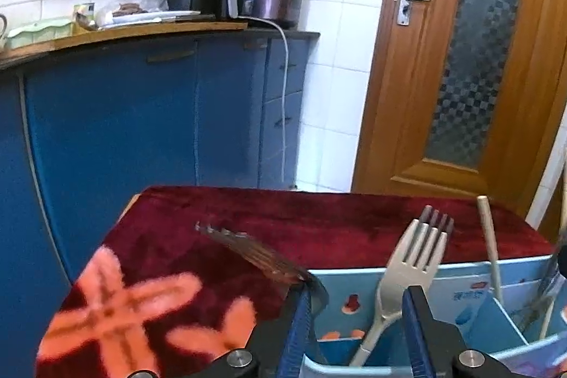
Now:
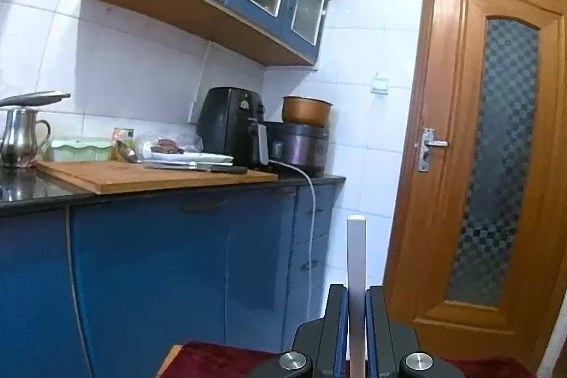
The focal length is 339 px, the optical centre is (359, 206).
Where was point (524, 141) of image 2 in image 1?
[510, 5]
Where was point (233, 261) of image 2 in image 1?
[202, 116]
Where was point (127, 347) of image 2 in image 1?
[94, 220]
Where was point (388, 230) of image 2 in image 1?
[365, 86]
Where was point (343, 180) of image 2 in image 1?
[317, 35]
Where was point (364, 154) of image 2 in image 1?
[341, 9]
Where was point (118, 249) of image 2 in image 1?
[77, 111]
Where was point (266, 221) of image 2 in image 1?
[236, 73]
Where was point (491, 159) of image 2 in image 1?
[475, 18]
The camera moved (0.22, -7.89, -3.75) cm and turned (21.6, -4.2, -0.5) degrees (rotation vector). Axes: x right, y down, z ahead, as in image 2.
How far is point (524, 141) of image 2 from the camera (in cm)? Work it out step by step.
Same point in image 1: (510, 5)
Lens distortion: too large to triangulate
Depth ≈ 129.8 cm
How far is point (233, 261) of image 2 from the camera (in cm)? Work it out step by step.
Same point in image 1: (202, 116)
Lens distortion: too large to triangulate
Depth ≈ 90.6 cm
